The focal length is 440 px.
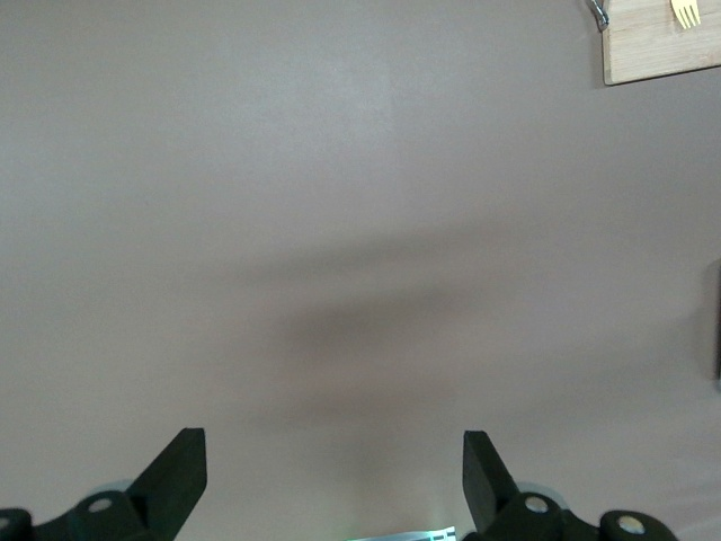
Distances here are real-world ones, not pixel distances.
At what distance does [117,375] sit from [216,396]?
0.14 meters

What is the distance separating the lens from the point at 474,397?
610mm

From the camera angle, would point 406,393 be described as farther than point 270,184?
Yes

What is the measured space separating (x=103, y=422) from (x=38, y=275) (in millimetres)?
220

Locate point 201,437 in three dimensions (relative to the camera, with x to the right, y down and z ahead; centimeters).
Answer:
(-6.1, 6.0, 16.2)

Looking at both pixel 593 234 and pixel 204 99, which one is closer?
pixel 204 99

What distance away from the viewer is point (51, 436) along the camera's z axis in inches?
24.19

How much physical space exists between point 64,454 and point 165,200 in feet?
1.33

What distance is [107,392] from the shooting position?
599 mm

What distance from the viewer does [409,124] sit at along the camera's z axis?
516 millimetres

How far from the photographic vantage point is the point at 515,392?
609 mm

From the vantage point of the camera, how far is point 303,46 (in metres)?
0.49

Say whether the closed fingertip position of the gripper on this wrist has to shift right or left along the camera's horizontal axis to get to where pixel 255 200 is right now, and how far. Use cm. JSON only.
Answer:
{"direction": "left", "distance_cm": 12.3}

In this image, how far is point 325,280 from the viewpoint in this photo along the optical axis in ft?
1.85

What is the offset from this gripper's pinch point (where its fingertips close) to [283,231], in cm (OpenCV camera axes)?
(-9.0, -11.7, 38.2)

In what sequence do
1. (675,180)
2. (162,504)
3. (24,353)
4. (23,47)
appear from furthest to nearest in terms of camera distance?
1. (24,353)
2. (675,180)
3. (23,47)
4. (162,504)

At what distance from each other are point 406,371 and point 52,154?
1.697ft

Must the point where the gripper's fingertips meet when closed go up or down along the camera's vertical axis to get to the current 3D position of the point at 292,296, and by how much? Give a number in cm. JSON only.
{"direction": "up", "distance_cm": 3.4}

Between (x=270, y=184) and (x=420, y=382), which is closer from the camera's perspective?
(x=270, y=184)

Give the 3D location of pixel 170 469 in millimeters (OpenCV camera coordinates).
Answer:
(-55, 55, 124)

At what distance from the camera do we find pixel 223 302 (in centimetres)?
56.8

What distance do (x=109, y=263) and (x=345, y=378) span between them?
340mm

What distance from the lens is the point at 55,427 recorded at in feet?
2.00

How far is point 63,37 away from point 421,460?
698 mm

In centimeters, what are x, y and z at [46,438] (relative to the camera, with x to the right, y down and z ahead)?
(-45.1, 23.3, 61.5)

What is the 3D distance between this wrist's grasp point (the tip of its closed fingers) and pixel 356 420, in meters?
0.47

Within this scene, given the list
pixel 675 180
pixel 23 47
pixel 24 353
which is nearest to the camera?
pixel 23 47
